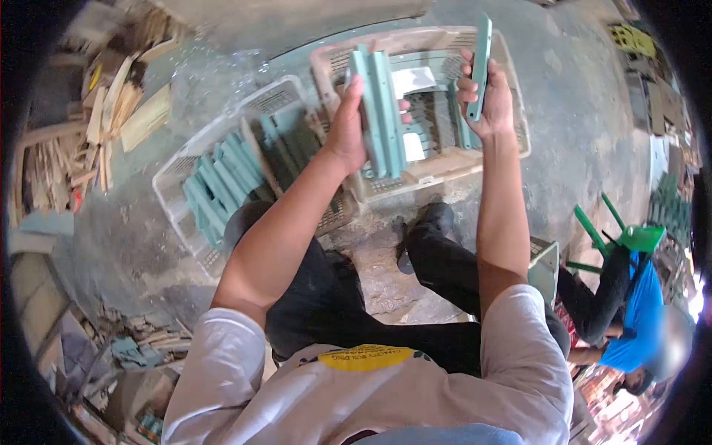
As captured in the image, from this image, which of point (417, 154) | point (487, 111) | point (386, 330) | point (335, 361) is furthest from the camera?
point (417, 154)

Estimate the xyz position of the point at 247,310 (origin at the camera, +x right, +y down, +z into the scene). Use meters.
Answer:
(-0.145, 0.109, 0.258)

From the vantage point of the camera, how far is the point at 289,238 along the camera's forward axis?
0.959 feet

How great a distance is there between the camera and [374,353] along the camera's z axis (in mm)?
251

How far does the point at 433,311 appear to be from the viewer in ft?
2.906

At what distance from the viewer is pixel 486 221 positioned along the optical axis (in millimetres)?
321

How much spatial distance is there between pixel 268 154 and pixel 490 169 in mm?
476

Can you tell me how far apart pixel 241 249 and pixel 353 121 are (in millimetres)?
219

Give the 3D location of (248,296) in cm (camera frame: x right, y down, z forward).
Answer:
(-14.1, 8.8, 25.7)

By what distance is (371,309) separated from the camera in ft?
2.715

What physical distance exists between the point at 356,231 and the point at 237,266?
1.529 feet

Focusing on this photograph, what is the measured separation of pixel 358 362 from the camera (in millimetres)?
231

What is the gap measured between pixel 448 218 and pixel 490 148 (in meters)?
0.399

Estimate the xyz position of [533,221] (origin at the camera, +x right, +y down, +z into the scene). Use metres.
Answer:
(0.702, -0.021, 0.727)

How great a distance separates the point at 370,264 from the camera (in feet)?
2.457

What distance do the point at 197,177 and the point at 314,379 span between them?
546mm

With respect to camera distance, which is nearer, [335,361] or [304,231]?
[335,361]

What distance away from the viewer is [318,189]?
0.304 m

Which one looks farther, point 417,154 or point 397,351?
point 417,154

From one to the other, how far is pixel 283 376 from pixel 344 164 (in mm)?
281

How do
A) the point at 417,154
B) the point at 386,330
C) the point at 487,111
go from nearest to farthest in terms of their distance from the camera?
1. the point at 487,111
2. the point at 386,330
3. the point at 417,154

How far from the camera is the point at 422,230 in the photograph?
0.613 meters
